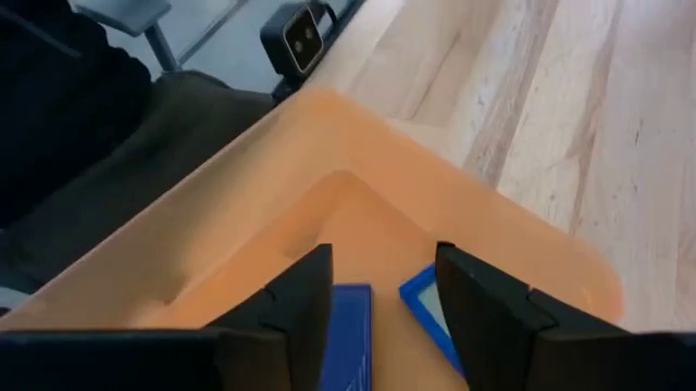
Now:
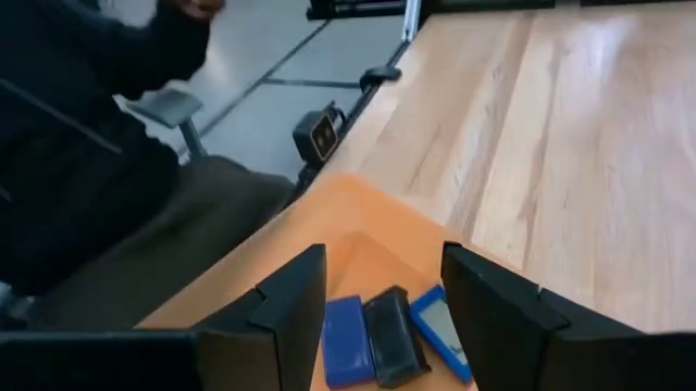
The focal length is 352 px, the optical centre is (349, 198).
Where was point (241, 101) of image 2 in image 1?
[233, 14]
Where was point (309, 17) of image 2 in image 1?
out of view
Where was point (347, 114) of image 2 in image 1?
[339, 12]
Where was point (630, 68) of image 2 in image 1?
out of view
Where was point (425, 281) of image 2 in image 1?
[432, 242]
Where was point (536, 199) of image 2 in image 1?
[594, 130]
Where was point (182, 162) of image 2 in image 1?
[154, 78]
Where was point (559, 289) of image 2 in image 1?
[623, 262]
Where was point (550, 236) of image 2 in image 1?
[613, 184]
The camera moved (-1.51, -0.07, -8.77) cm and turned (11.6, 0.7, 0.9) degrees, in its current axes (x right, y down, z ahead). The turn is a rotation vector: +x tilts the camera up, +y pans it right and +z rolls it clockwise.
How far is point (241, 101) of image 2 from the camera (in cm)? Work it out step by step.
Same point in image 1: (233, 14)
Lens distortion: small
Corrected for the turn = (233, 14) rotated by (-11.6, -0.7, -0.9) degrees = (235, 98)
Disparity in x = 235 − 241 = -6 px, too small to triangulate
Depth by eye ≈ 231.0 cm
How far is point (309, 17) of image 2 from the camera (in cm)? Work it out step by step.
Same point in image 1: out of view, so can't triangulate
Depth by eye ≈ 77.6 cm
